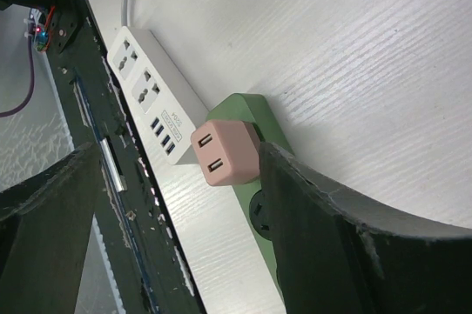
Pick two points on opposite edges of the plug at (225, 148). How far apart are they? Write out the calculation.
Physical span ≈ 4.2 cm
Edges: (225, 120), (225, 184)
Span in pixels = 184 - 120 = 64 px
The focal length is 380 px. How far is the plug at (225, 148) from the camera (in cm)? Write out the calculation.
Depth = focal length × physical span / span in pixels = 380 × 4.2 / 64 = 24.9 cm
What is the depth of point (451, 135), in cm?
21.5
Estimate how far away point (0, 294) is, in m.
0.068
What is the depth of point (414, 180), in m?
0.227
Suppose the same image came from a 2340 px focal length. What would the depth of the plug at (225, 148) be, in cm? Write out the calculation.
Depth = focal length × physical span / span in pixels = 2340 × 4.2 / 64 = 153.6 cm
